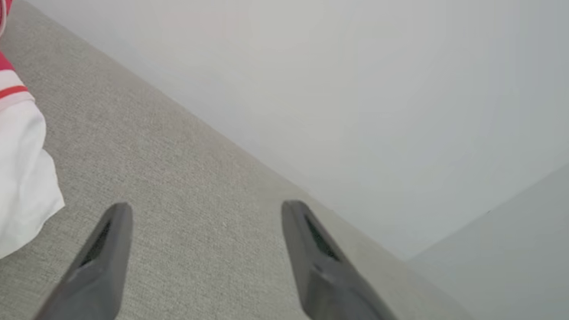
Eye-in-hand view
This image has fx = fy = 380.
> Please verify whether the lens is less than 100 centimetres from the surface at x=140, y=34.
Yep
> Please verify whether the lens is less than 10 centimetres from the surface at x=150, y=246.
Nope
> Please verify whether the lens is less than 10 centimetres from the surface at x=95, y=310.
Yep
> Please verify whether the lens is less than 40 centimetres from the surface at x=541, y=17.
Nope
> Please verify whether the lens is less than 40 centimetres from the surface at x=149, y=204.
Yep
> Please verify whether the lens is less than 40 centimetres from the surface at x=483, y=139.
Nope
